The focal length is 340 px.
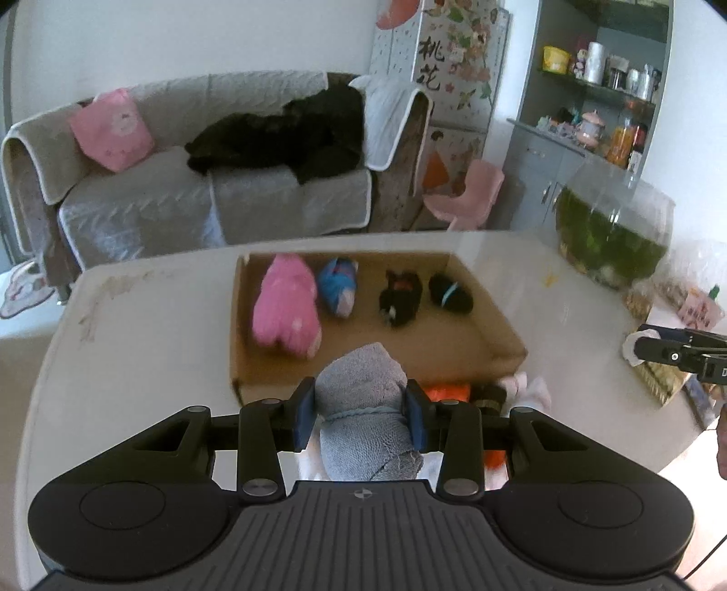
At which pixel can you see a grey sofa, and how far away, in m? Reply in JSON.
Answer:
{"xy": [181, 199], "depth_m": 0.991}

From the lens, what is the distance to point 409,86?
3.381 feet

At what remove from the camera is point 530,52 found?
1093 millimetres

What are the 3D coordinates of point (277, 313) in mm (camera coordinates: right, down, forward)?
(-89, 0, 350)

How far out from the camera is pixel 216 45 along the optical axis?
1158 millimetres

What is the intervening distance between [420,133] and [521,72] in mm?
684

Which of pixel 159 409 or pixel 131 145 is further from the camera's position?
pixel 131 145

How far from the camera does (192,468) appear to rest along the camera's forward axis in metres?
0.06

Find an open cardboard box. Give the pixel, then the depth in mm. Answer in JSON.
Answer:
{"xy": [455, 354], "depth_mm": 424}

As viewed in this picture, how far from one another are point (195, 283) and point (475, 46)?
1.58 meters

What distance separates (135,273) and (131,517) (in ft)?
1.83

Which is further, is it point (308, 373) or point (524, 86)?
point (524, 86)

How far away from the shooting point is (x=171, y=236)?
1.04 metres

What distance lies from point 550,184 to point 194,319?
1443 millimetres

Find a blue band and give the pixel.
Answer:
(450, 292)

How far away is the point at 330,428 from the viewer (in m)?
0.13

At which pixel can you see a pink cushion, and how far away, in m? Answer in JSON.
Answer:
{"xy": [111, 130], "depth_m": 0.962}

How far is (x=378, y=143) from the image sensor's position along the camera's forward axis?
114.1 centimetres

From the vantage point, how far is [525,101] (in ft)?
4.08

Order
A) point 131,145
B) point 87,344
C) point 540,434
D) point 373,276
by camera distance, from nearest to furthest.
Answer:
point 540,434
point 87,344
point 373,276
point 131,145

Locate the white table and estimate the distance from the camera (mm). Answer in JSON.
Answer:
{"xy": [150, 327], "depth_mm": 396}

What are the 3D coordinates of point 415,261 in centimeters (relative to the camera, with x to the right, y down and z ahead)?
(8.2, -8.2, 53.3)
